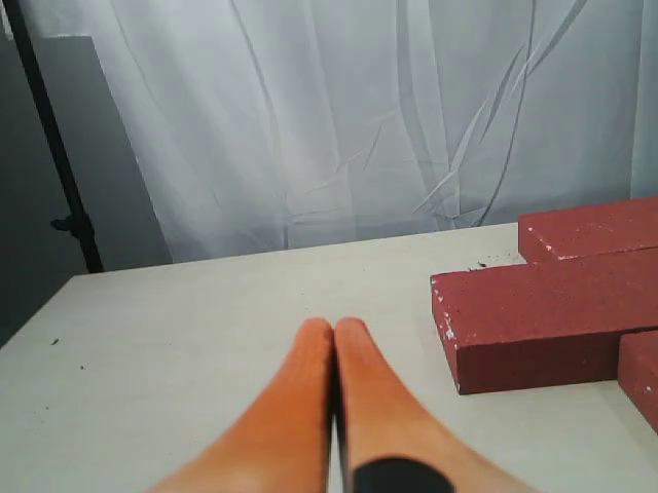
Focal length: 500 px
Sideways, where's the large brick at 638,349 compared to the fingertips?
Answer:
22.8 centimeters to the right
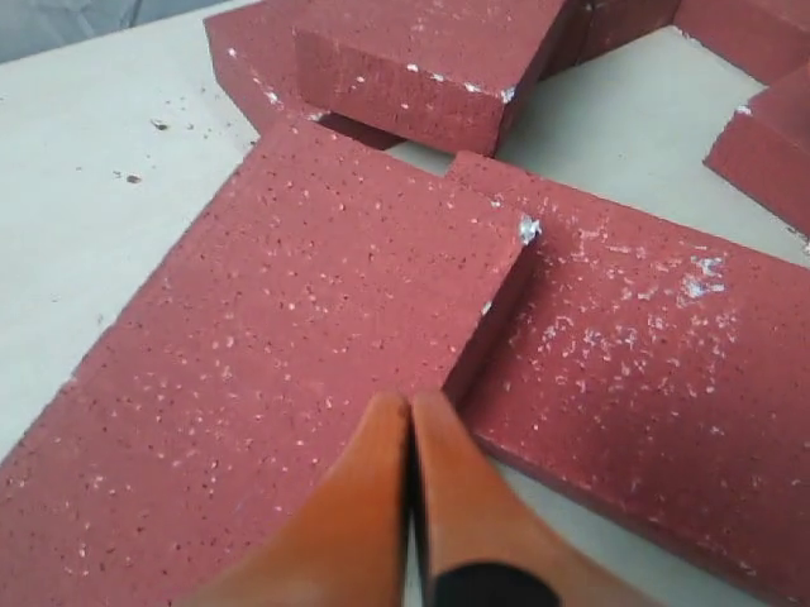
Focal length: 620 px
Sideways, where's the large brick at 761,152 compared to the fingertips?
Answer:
21.3 centimeters to the right
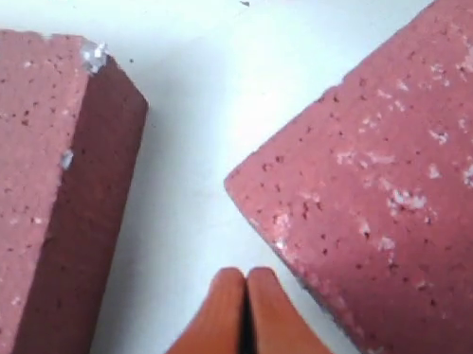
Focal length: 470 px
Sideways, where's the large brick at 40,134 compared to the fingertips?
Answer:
5.9 centimeters to the left
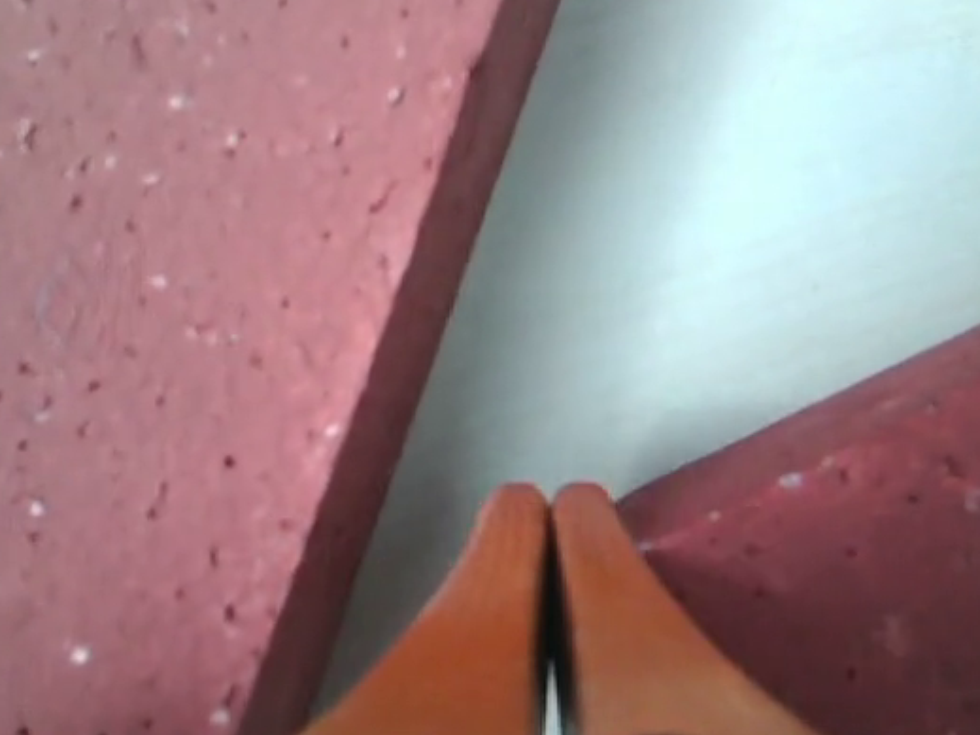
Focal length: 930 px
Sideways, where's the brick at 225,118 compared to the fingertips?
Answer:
3.5 centimeters to the left
